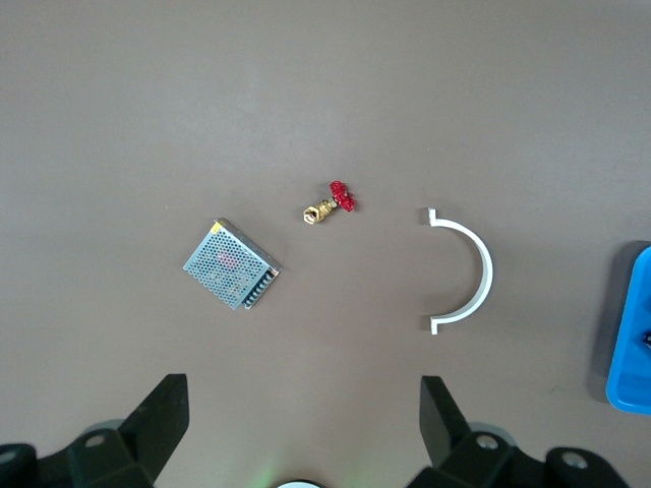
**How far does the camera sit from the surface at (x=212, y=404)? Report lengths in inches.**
28.3 inches.

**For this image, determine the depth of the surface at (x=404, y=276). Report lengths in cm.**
63.2 centimetres.

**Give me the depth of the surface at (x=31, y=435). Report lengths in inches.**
30.8 inches.

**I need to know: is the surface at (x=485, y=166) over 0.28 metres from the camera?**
Yes.

